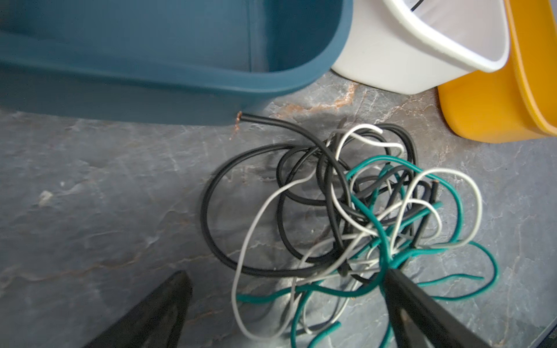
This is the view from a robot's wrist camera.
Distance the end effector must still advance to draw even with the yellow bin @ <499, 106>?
11.8 centimetres
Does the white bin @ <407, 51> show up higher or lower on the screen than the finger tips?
Higher
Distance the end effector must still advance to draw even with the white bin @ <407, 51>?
7.4 centimetres
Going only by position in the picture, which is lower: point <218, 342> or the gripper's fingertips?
Point <218, 342>
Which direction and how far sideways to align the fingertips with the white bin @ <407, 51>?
Right 7.7 centimetres
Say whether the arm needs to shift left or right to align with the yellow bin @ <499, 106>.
Right
